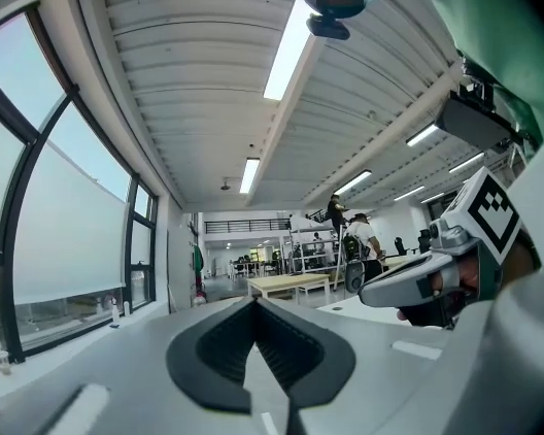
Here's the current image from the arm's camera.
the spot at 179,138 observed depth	198.4 centimeters
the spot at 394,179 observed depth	438.5 centimeters
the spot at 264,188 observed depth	411.1 centimeters
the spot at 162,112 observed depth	148.3 centimeters
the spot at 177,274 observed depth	259.9 centimeters
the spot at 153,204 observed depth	276.7 centimeters
